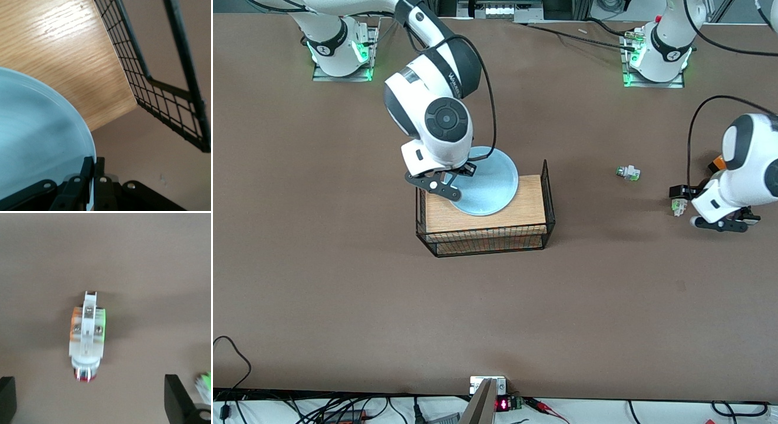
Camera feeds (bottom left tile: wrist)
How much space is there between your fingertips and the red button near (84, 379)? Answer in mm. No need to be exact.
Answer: 74 mm
